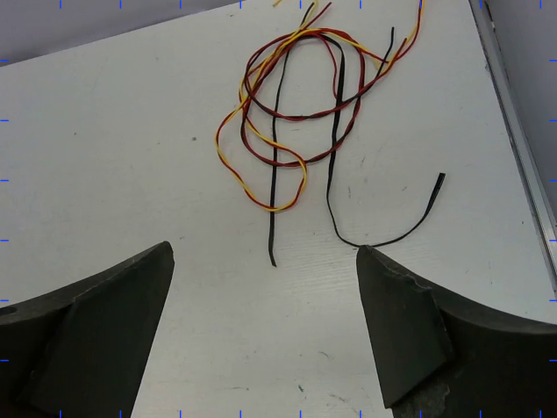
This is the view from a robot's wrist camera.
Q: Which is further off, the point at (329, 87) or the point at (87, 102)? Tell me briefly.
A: My answer is the point at (87, 102).
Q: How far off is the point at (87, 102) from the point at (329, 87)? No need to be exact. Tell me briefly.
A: Close to 39cm.
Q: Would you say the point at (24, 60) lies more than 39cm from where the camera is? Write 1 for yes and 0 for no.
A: 1
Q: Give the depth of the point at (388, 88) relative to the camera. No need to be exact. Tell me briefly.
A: The point at (388, 88) sits about 44cm away.
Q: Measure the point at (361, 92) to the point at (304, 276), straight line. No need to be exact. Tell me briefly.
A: Around 24cm.
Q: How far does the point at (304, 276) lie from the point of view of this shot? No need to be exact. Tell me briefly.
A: Maybe 41cm.
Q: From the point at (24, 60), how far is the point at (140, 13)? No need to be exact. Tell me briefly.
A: They're about 24cm apart.
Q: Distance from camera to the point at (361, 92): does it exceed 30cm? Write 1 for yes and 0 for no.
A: 1
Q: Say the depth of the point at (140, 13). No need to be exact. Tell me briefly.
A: It's roughly 55cm from the lens.
